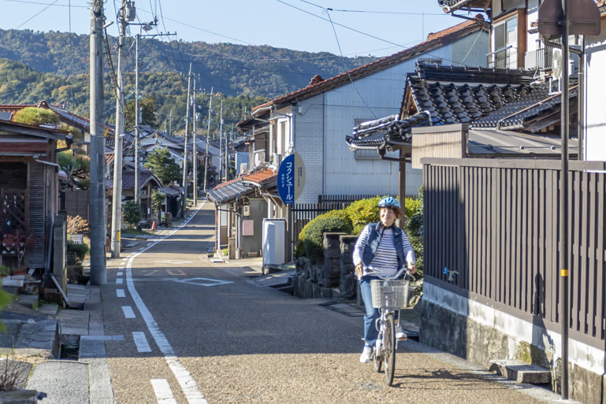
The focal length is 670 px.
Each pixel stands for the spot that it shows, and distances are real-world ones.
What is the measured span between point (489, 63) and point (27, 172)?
1150 centimetres

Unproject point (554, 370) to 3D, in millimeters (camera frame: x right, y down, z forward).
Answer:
(2277, 1527, 6087)

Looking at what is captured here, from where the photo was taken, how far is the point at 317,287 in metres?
15.0

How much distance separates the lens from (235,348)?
814 centimetres

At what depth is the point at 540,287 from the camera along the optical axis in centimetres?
630

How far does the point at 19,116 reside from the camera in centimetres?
2091

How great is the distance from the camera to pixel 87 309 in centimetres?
1316

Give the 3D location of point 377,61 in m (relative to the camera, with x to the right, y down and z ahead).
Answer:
(2.90, -5.43, 25.94)

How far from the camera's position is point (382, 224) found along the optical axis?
23.0 ft

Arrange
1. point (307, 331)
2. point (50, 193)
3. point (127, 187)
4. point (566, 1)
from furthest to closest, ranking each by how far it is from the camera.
point (127, 187)
point (50, 193)
point (307, 331)
point (566, 1)

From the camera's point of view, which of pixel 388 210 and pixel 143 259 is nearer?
pixel 388 210

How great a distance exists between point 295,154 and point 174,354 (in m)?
12.7

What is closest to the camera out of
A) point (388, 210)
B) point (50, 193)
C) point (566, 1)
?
point (566, 1)

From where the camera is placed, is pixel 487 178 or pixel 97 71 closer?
pixel 487 178

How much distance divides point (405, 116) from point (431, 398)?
1043 centimetres

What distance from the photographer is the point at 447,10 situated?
53.6ft

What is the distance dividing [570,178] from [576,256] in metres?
0.67

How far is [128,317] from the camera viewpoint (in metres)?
11.3

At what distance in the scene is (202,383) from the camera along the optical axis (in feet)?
20.9

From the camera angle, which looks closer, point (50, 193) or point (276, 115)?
point (50, 193)

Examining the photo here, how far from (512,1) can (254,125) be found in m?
20.5

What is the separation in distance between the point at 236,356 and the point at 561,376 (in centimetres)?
351

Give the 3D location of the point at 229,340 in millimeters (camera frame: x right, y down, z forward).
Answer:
(-948, 1794, 8683)
